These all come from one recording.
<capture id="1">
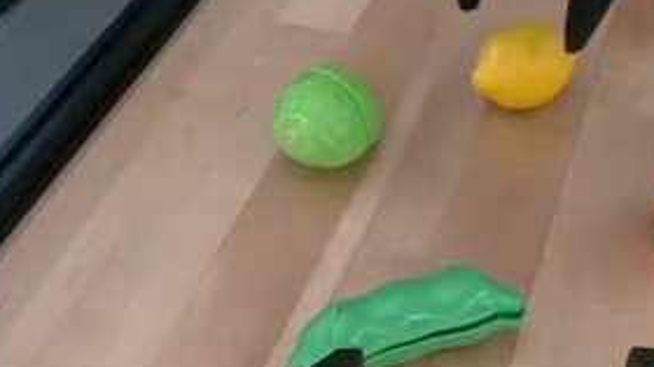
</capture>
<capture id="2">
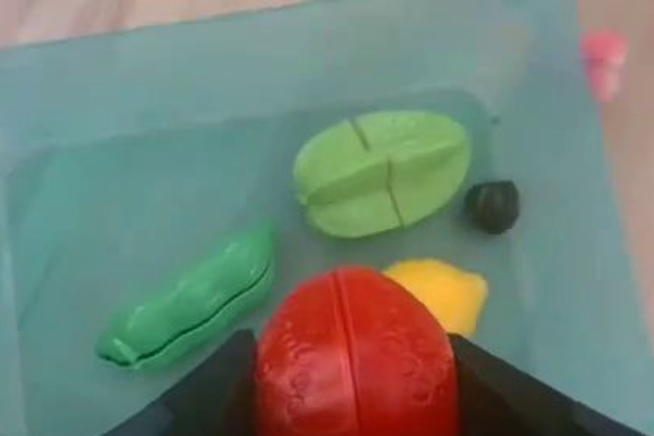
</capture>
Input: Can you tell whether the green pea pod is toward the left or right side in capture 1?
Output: right
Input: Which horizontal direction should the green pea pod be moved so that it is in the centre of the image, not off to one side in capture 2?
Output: right
